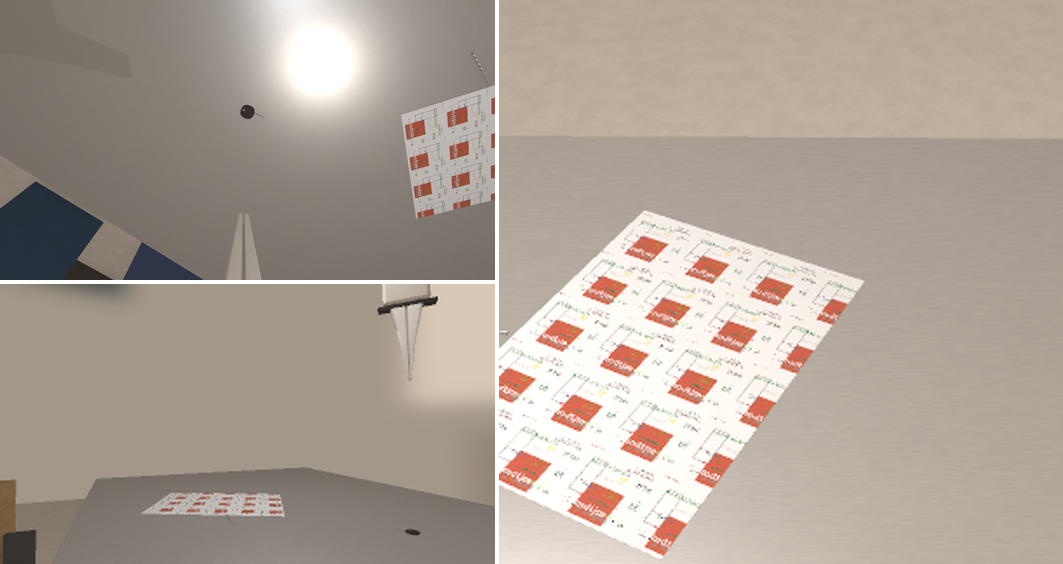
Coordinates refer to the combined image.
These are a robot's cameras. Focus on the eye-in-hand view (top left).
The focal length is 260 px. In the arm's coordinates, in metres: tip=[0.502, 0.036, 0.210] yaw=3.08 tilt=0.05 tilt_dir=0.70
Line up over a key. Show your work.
Key: pixel (250, 113)
Going straight down, the gripper lands at: (250, 96)
Error right in the image: about 0.000 m
Error up in the image: about -0.025 m
Image right, in the arm's axes = (cos(yaw), sin(yaw)) = (cos(3.08), sin(3.08)) = (-0.998, 0.062)
Image up, in the arm's axes = (-sin(yaw), cos(yaw)) = (-0.062, -0.998)
Move = error right * image right + error up * image up = 0.000 * (-0.998, 0.062) + (-0.025) * (-0.062, -0.998) = (0.002, 0.025) m
Target = tip + move = (0.502, 0.036) + (0.002, 0.025) = (0.504, 0.061) m
Length of the move = sqrt(0.002^2 + 0.025^2) = 0.025 m
Already lined up (within 0.02 m)? 0.025 >= 0.02, so no
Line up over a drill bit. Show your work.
Drill bit: pixel (481, 69)
Going straight down, the gripper lands at: (250, 96)
Error right in the image: about 0.309 m
Error up in the image: about 0.043 m
Image right, in the arm's axes = (cos(yaw), sin(yaw)) = (cos(3.08), sin(3.08)) = (-0.998, 0.062)
Image up, in the arm's axes = (-sin(yaw), cos(yaw)) = (-0.062, -0.998)
Move = error right * image right + error up * image up = 0.309 * (-0.998, 0.062) + 0.043 * (-0.062, -0.998) = (-0.311, -0.024) m
Target = tip + move = (0.502, 0.036) + (-0.311, -0.024) = (0.191, 0.012) m
Length of the move = sqrt((-0.311)^2 + (-0.024)^2) = 0.312 m
Already lined up (within 0.02 m)? 0.312 >= 0.02, so no
